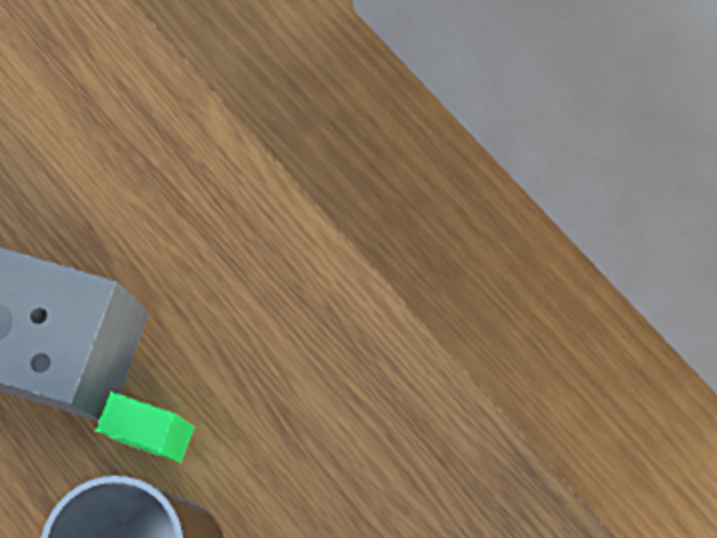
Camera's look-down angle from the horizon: 73 degrees
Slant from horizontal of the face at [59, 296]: 0 degrees
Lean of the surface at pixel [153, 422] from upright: 90 degrees
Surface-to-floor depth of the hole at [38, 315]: 14 mm
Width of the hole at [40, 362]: 11 mm
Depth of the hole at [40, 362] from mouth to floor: 6 mm
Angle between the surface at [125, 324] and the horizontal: 90 degrees
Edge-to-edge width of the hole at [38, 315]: 9 mm
